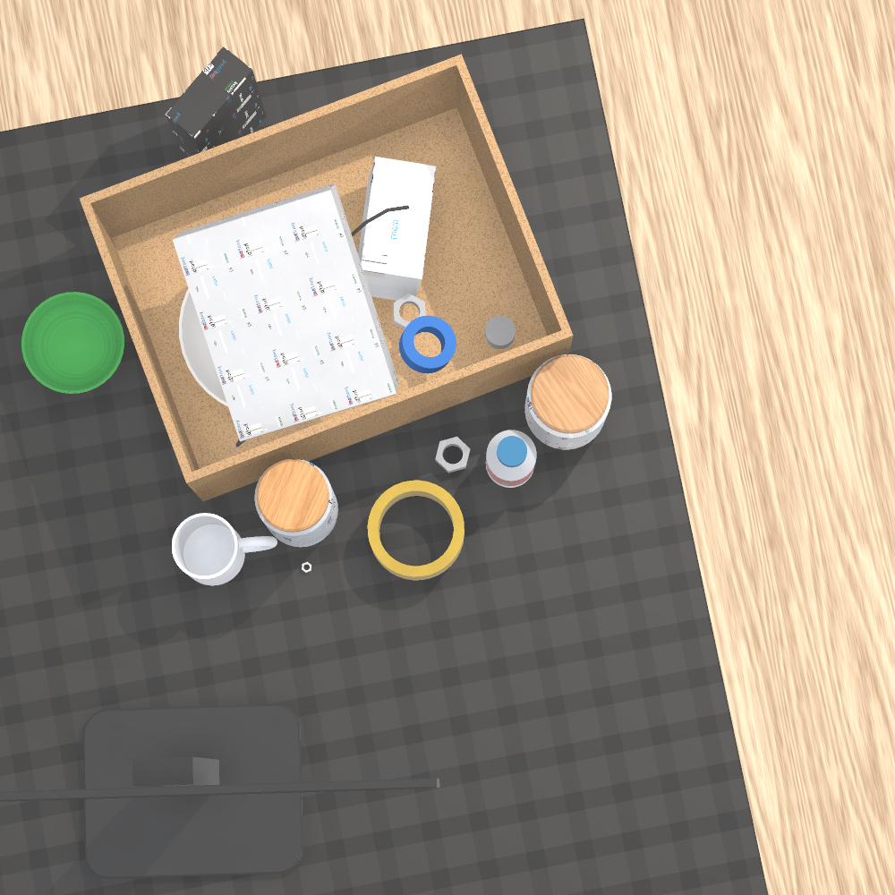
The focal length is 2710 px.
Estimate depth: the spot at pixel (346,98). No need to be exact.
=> The depth is 265 centimetres.
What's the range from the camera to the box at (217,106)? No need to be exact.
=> That's 264 centimetres.
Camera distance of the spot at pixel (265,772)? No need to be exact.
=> It's 273 centimetres away.
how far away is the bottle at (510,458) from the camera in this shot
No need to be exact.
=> I'd estimate 267 centimetres.
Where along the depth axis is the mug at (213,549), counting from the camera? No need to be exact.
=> That's 277 centimetres.
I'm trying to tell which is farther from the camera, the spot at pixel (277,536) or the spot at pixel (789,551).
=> The spot at pixel (789,551).
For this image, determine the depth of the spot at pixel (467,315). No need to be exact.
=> Roughly 279 centimetres from the viewpoint.
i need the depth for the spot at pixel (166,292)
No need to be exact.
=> I'd say 280 centimetres.
